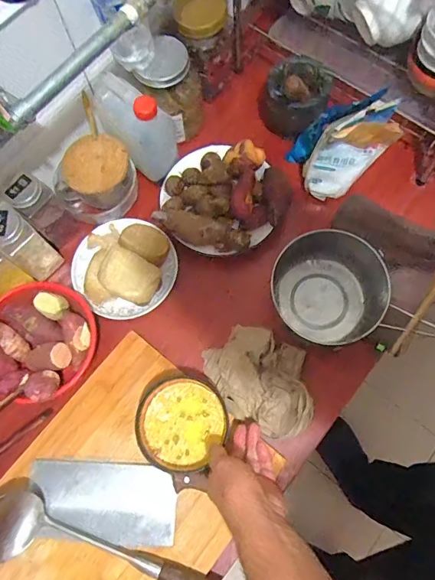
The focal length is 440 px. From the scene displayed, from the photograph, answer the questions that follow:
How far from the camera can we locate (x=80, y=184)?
68.5cm

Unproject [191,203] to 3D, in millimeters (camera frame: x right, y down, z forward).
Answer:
(-44, -148, 754)

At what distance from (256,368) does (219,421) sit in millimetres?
94

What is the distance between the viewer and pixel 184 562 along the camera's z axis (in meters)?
0.596

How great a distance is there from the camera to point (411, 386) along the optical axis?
1386mm

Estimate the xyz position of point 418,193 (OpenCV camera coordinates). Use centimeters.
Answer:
(35.3, -16.9, 77.6)

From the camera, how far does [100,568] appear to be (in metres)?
0.596

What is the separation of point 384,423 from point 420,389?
17.1cm

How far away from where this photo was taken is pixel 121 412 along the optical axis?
65.6 cm

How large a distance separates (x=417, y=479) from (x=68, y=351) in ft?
2.449

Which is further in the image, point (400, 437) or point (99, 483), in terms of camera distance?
point (400, 437)

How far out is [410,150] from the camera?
0.771 metres

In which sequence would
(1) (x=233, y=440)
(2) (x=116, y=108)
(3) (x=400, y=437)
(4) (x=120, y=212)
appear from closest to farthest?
(1) (x=233, y=440)
(2) (x=116, y=108)
(4) (x=120, y=212)
(3) (x=400, y=437)

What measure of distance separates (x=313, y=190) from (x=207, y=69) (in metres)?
0.281

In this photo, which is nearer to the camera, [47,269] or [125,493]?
[125,493]

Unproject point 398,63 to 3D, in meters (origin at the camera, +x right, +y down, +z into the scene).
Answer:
(0.316, -0.394, 0.770)

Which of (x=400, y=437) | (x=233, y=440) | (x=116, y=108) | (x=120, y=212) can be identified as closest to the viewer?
(x=233, y=440)

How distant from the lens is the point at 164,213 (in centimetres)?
70.6

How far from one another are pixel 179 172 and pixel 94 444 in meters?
0.462

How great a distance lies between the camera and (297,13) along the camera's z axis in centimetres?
81.8

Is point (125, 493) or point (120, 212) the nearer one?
point (125, 493)

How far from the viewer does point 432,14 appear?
0.685 m

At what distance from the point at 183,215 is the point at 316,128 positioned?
0.798 feet
